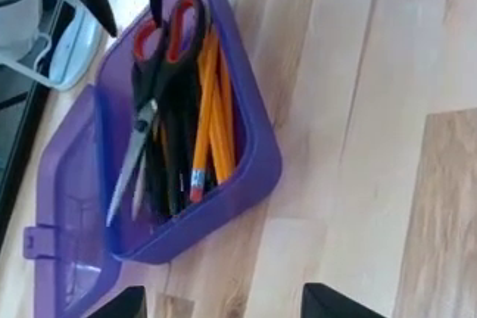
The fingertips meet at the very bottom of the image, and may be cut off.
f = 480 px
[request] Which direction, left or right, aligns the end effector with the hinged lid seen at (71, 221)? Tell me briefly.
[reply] Left, no doubt.
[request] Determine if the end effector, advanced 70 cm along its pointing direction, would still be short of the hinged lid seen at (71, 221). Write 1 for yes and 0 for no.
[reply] 0
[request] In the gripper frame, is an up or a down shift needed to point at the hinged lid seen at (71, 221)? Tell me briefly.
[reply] Go down.
